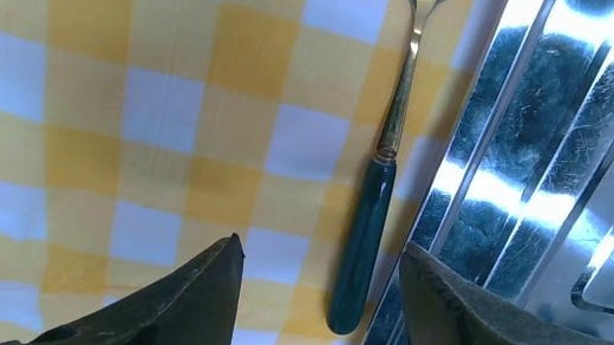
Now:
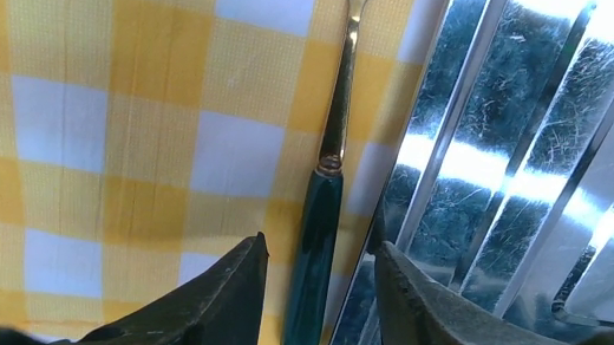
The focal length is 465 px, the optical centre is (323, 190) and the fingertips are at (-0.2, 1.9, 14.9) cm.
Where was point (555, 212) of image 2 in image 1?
[578, 207]
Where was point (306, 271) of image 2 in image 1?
[357, 248]
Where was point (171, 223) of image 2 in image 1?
[244, 200]
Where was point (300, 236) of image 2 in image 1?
[353, 218]
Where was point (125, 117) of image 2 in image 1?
[216, 106]
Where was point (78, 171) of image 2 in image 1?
[170, 151]
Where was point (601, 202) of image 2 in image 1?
out of view
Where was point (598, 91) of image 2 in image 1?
out of view
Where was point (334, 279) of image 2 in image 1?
[380, 258]
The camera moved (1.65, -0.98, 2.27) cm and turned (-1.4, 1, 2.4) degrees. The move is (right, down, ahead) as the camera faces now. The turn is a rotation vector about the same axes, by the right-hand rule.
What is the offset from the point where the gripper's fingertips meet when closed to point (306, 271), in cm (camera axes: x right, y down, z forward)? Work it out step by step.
Match in image 1: (357, 248)
Lens distortion: small
With the camera's turn undone = (357, 248) rotated by (1.4, -1, -2.4) degrees = (351, 235)
Shift in x = 351 - 306 = 45 px
Pixels from centre = 351 - 323 = 28 px
Depth = (focal length × move right - pixels from centre × move ahead) / shift = (465 × 1.65 - 28 × 2.27) / 45 = (767.25 - 63.56) / 45 = 703.69 / 45 = 15.6 cm
Right of the camera = (x - centre x) × depth / focal length = (306 - 323) × 15.6 / 465 = -0.6 cm
Down from the camera = (y - centre y) × depth / focal length = (271 - 190) × 15.6 / 465 = 2.7 cm
From the fingertips = (right, down, depth) - fingertips = (-0.6, 2.7, 15.6) - (-0.2, 1.9, 14.9) = (-0.4, 0.8, 0.7) cm
Between the fingers? maybe
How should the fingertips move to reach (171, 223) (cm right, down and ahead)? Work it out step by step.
Match in image 1: (244, 200)
Lens distortion: small
With the camera's turn undone = (244, 200) rotated by (1.4, -1, -2.4) degrees = (236, 192)
Shift in x = 236 - 171 = 65 px
Pixels from centre = 236 - 323 = -87 px
Depth = (focal length × move right - pixels from centre × move ahead) / shift = (465 × 1.65 - (-87) × 2.27) / 65 = (767.25 - (-197.49)) / 65 = 964.74 / 65 = 14.8 cm
Right of the camera = (x - centre x) × depth / focal length = (171 - 323) × 14.8 / 465 = -4.8 cm
Down from the camera = (y - centre y) × depth / focal length = (223 - 190) × 14.8 / 465 = 1.1 cm
From the fingertips = (right, down, depth) - fingertips = (-4.8, 1.1, 14.8) - (-0.2, 1.9, 14.9) = (-4.6, -0.8, -0.1) cm
Between the fingers? maybe
